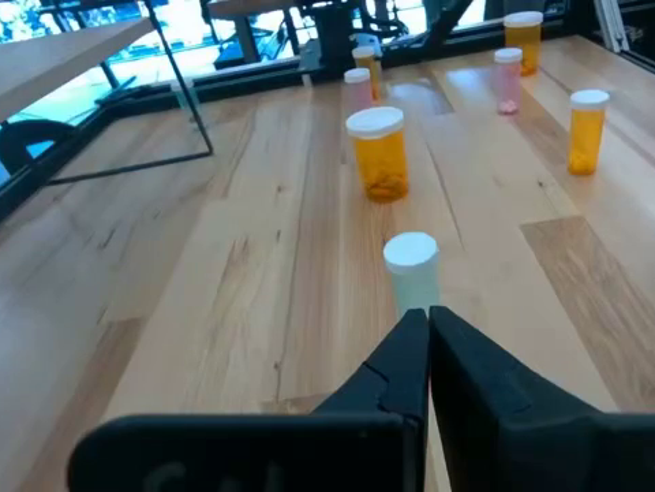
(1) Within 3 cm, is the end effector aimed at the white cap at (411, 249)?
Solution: Yes.
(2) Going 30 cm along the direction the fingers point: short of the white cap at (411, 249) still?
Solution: No.
